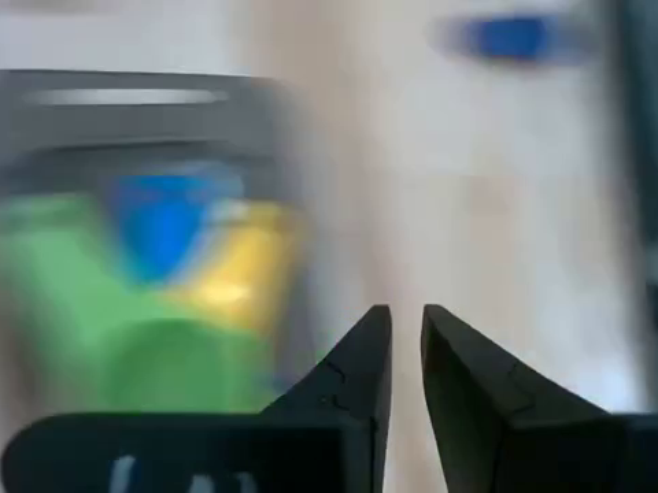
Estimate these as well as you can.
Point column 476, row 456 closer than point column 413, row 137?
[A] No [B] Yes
B

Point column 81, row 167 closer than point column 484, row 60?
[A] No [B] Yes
B

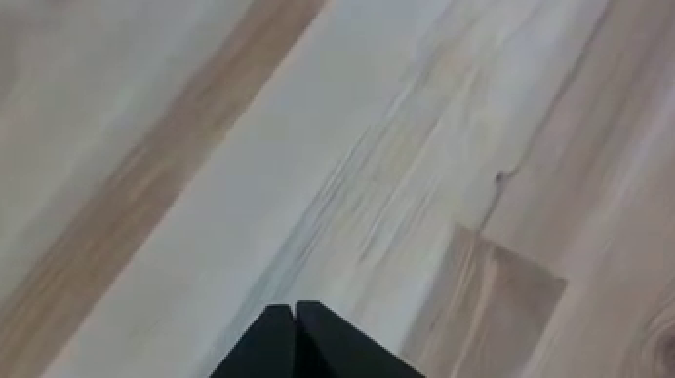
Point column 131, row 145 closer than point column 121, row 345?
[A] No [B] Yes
A

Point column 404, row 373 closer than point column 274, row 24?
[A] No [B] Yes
B

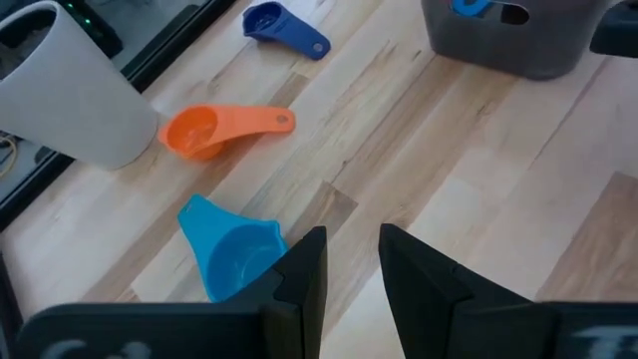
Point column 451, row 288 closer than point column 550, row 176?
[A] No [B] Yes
B

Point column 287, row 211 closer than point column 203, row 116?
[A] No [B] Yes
B

